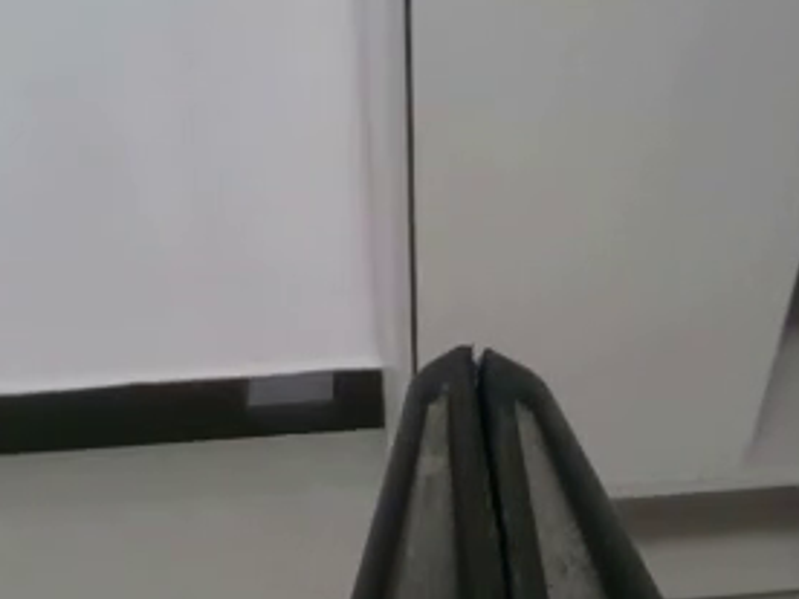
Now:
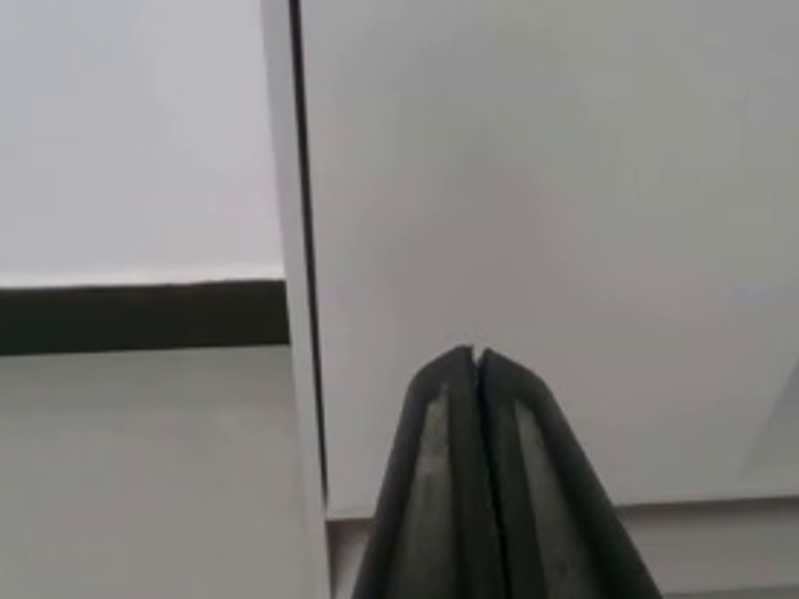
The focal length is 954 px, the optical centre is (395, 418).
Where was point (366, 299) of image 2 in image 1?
[460, 306]
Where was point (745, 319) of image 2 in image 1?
[732, 315]
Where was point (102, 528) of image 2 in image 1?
[226, 566]
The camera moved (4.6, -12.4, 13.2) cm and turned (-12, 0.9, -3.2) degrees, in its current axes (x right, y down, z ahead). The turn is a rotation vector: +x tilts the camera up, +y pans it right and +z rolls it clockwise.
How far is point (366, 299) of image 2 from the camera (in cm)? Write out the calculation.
In image 1: (460, 306)
Lens distortion: small
Corrected for the turn = (460, 306) rotated by (12, -0.9, 3.2) degrees = (460, 99)
Disparity in y = 99 − 299 = -200 px
Pixels from centre = 99 − 418 = -319 px
Depth = (focal length × move down − pixels from centre × move ahead) / disparity = (954 × (-12.4) − (-319) × 13.2) / (-200) = (-11829.6 − (-4210.8)) / (-200) = -7618.8 / (-200) = 38.1 cm
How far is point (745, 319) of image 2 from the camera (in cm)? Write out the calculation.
In image 1: (732, 315)
Lens distortion: small
Corrected for the turn = (732, 315) rotated by (12, -0.9, 3.2) degrees = (741, 126)
Disparity in y = 126 − 319 = -193 px
Pixels from centre = 126 − 418 = -292 px
Depth = (focal length × move down − pixels from centre × move ahead) / disparity = (954 × (-12.4) − (-292) × 13.2) / (-193) = (-11829.6 − (-3854.4)) / (-193) = -7975.2 / (-193) = 41.3 cm
